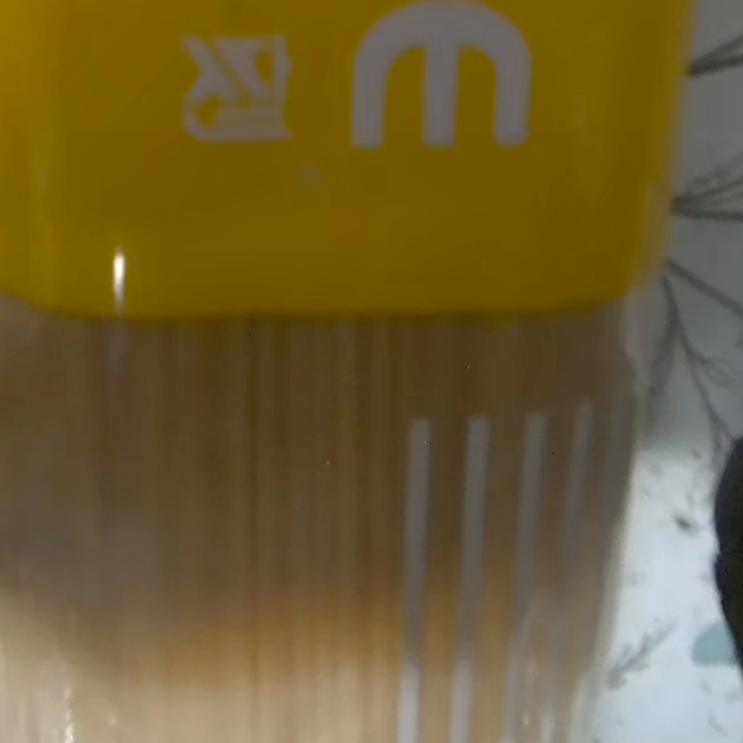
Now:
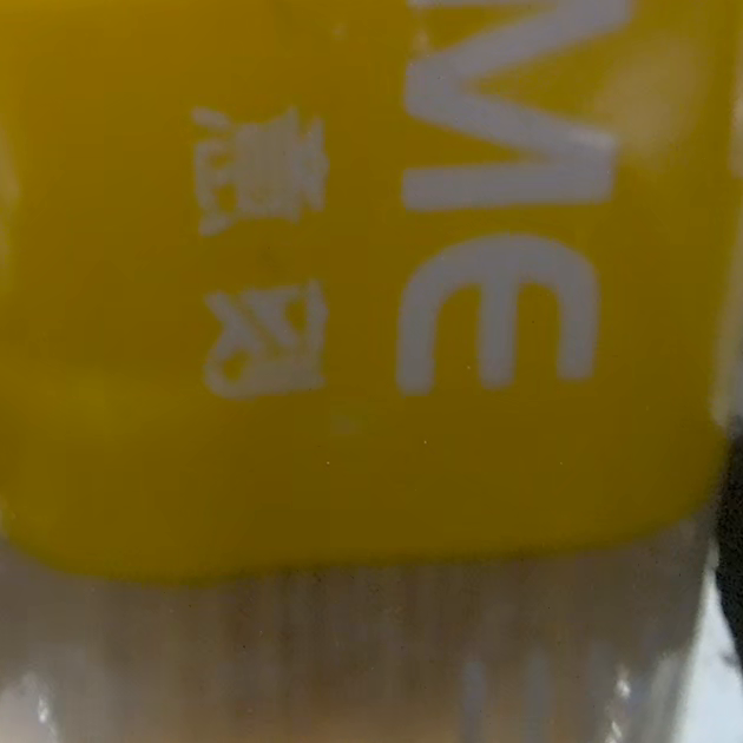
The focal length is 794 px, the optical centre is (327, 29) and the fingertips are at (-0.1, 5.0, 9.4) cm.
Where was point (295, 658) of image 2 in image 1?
[260, 405]
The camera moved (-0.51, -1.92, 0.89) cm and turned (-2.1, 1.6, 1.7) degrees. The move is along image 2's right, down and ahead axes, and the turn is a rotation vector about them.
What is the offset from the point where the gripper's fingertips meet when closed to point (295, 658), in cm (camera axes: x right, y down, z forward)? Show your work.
Same point in image 1: (260, 405)
Lens distortion: small
With the camera's turn undone = (260, 405) rotated by (2.1, -1.6, -1.7) degrees = (250, 373)
Parallax in y = 373 - 658 = -285 px
Pixels from centre = 373 - 29 = 344 px
Depth = (focal length * move down - pixels from centre * move ahead) / parallax = (794 * (-1.92) - 344 * 0.89) / (-285) = (-1524.48 - 306.16) / (-285) = -1830.64 / (-285) = 6.4 cm
Right of the camera: about -0.3 cm
Down from the camera: about 4.8 cm
From the fingertips = (right, down, depth) - fingertips = (-0.3, 4.8, 6.4) - (-0.1, 5.0, 9.4) = (-0.2, -0.2, -3.0) cm
Is that point where the fingertips would close? maybe
